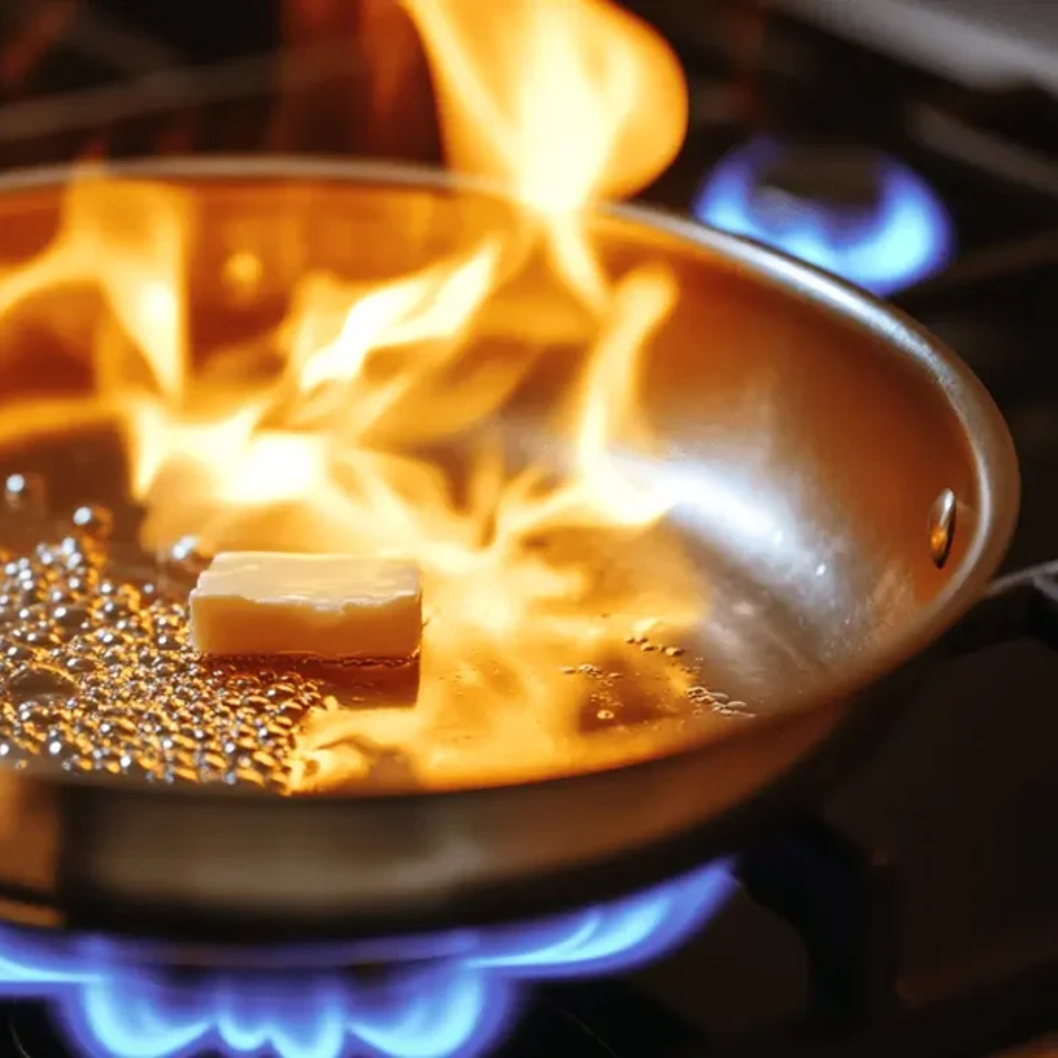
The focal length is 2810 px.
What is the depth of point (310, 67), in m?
0.814
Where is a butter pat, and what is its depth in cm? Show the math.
Location: (307, 606)
Opposite edges: (189, 604), (420, 609)
Apparent size = sqrt((420 - 189)**2 + (609 - 604)**2) = 231 px
True size ~ 4.5 cm
Distance = focal length * true size / apparent size = 2810 * 4.5 / 231 = 54.7 cm
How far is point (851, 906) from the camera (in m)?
0.506
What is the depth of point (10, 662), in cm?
55.9
